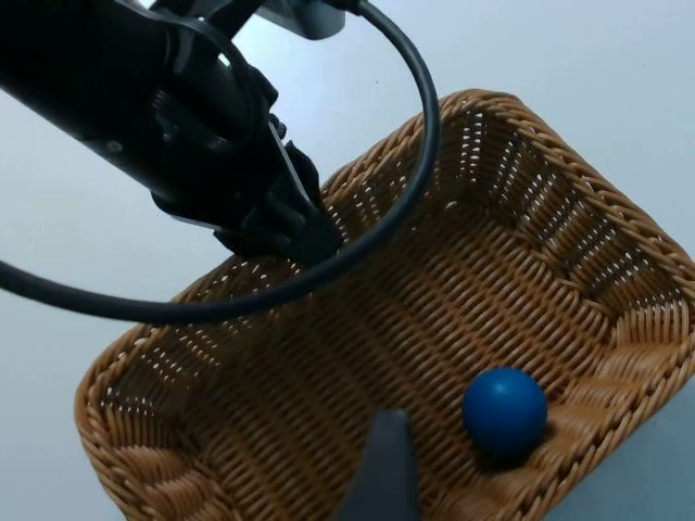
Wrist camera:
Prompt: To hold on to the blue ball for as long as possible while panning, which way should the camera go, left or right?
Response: Right

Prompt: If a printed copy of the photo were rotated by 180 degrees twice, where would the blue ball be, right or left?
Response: Right

